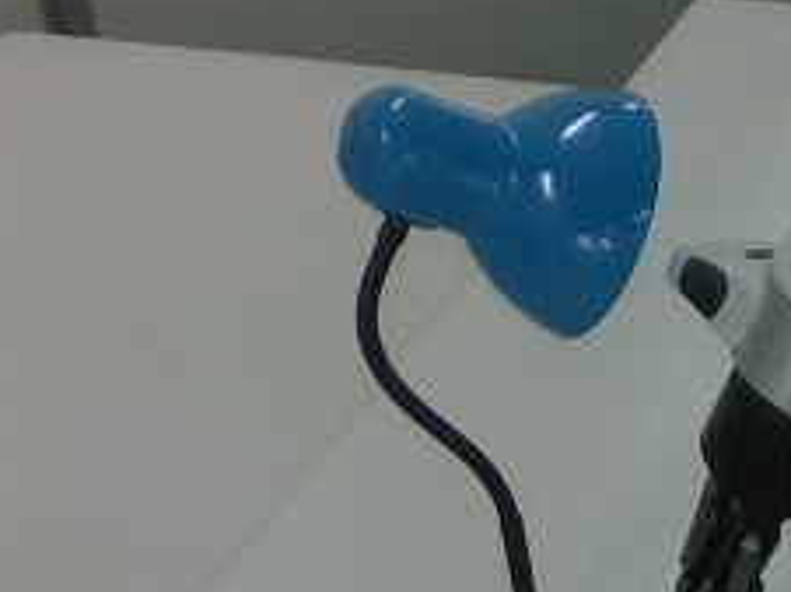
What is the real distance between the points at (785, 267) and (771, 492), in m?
0.11
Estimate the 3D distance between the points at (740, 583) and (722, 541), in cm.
2.4
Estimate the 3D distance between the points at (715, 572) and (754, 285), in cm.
14.6
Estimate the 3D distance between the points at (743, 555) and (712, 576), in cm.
3.3
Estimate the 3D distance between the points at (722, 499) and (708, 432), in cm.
5.0
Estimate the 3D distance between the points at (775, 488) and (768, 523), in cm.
2.0
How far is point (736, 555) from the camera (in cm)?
100.4
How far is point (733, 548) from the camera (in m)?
1.00
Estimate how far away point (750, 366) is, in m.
0.96
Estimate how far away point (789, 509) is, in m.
0.99
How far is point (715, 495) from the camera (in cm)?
104.3
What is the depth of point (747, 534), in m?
1.00
